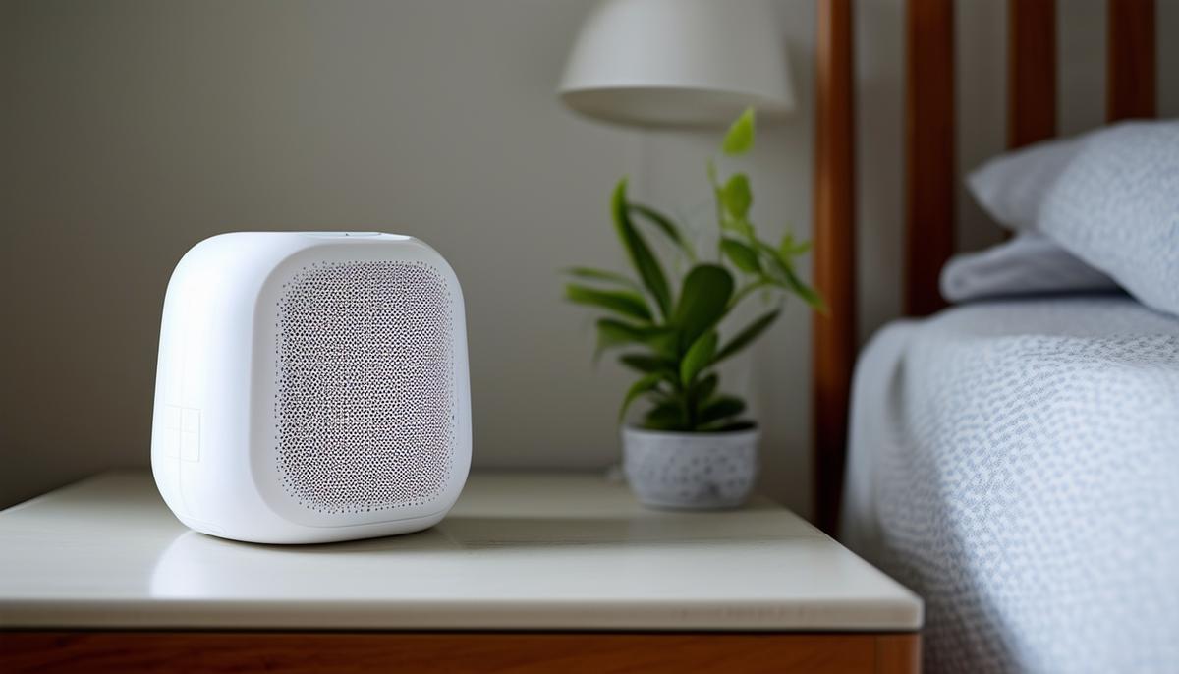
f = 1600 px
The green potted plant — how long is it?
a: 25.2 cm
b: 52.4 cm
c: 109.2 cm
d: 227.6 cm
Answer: a
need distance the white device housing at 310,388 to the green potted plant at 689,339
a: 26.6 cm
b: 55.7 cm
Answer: a
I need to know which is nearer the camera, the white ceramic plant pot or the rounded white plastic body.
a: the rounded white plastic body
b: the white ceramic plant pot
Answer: a
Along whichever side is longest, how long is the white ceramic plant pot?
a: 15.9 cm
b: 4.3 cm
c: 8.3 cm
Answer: c
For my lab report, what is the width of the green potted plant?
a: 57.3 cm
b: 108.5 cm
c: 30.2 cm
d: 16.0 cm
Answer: d
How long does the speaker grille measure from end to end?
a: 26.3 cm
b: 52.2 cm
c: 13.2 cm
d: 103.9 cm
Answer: c
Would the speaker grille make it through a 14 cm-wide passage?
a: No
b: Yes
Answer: b
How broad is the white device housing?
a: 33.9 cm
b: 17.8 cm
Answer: b
